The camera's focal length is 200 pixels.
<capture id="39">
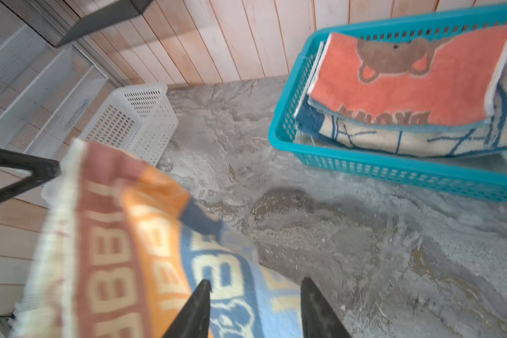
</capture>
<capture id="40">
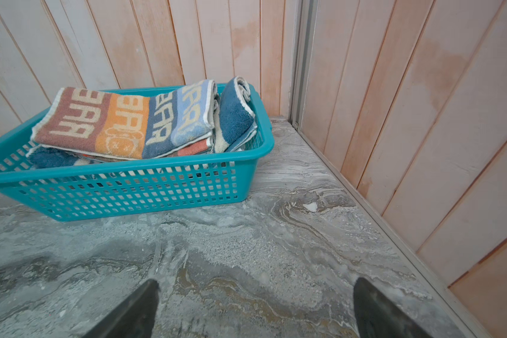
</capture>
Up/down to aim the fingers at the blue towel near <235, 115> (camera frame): Up.
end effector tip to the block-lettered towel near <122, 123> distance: 354 millimeters.
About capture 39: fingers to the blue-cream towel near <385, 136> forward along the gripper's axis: 248 millimeters.
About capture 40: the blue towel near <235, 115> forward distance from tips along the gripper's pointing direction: 218 millimeters.
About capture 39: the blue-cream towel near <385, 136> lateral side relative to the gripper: Right.
